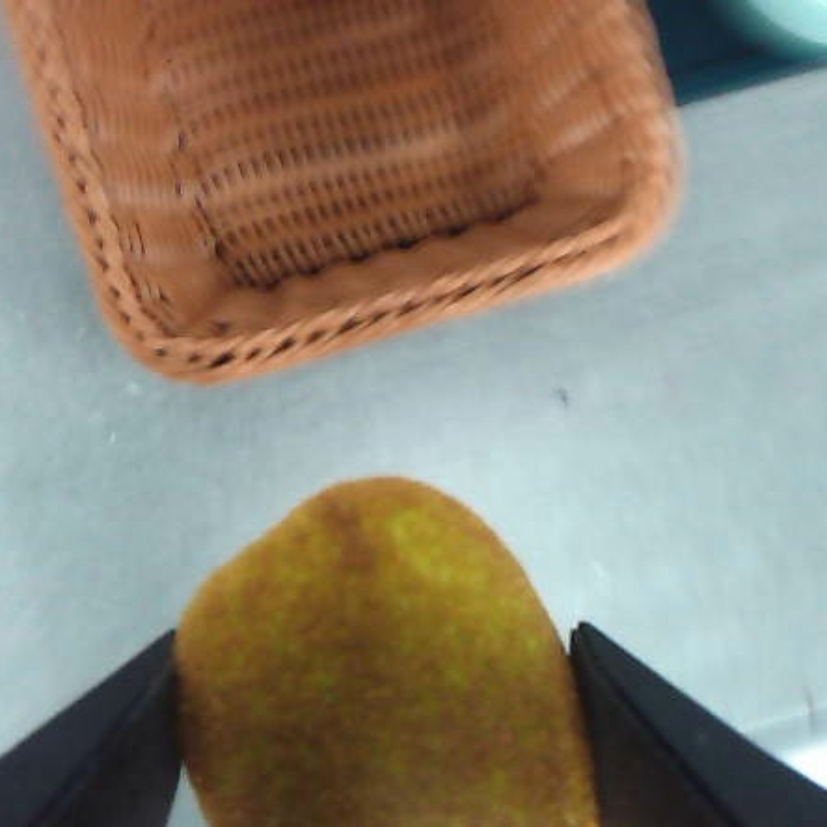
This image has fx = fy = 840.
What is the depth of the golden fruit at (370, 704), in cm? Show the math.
Real size ~ 5.0 cm
Edges: (182, 738), (569, 669)
Apparent size = sqrt((569 - 182)**2 + (738 - 669)**2) = 393 px
Depth = focal length * real size / apparent size = 840 * 5.0 / 393 = 10.7 cm
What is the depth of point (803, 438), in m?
0.344
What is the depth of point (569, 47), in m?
0.291
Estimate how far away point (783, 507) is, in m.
0.344
